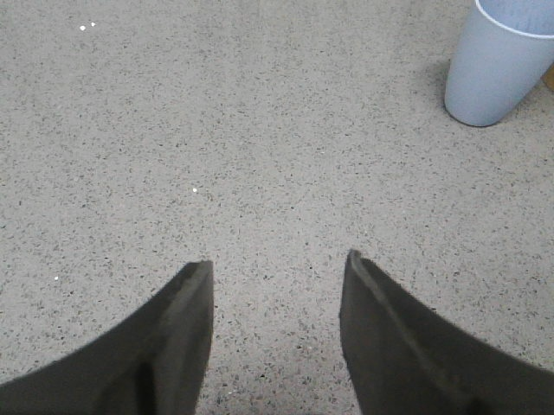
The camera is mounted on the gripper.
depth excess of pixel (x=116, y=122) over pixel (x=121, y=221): 0.058 meters.
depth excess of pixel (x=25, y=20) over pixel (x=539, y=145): 0.083 meters.
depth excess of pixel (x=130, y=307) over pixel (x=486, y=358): 0.217 meters.
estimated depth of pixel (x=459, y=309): 0.292 meters.
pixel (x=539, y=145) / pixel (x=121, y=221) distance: 0.362 meters.
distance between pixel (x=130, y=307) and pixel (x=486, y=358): 0.259 meters.
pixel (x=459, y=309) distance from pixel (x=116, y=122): 0.316 meters.
